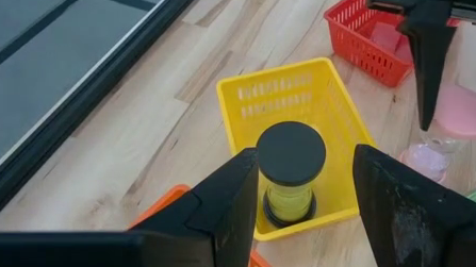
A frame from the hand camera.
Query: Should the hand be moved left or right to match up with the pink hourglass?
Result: Right.
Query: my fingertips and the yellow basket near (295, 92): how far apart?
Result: 24.5 cm.
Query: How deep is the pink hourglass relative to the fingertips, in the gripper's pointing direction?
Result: 13.5 cm.
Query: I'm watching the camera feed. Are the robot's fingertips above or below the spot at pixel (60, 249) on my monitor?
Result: Above.
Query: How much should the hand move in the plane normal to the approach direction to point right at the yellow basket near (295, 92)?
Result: Right: 0.7 cm; down: 5.5 cm.
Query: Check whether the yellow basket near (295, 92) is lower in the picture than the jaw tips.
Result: No.
